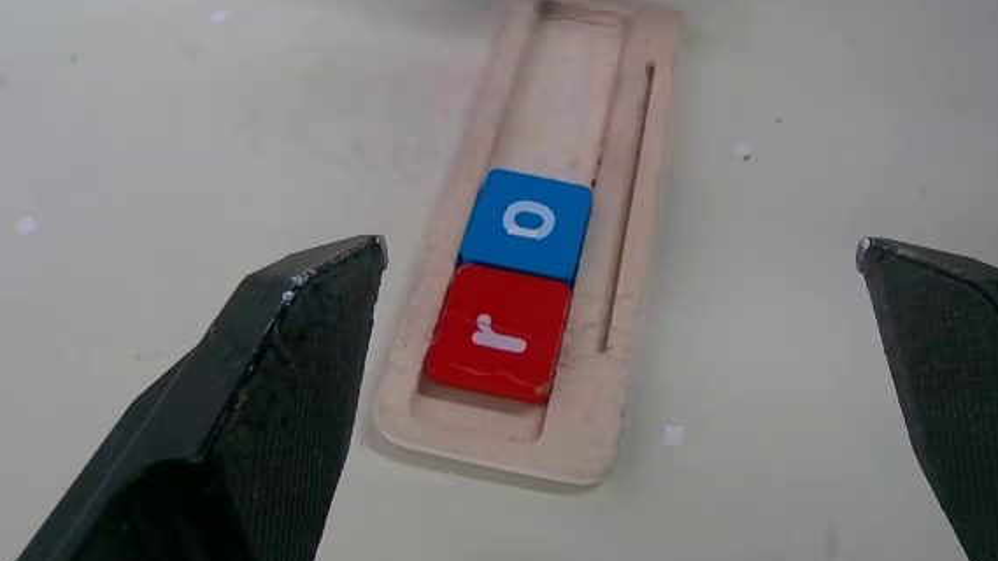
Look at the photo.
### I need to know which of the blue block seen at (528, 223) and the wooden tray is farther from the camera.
The wooden tray

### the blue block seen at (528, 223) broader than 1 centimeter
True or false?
True

